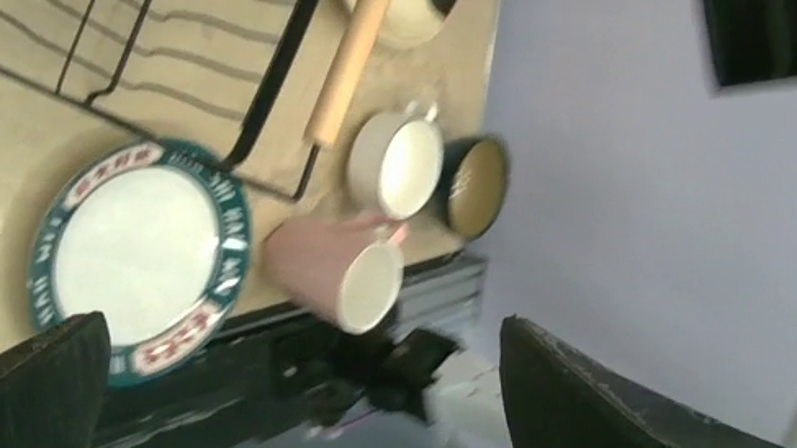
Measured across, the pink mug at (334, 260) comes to five inches.
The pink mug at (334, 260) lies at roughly twenty-four inches from the camera.
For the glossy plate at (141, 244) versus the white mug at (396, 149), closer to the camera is the glossy plate.
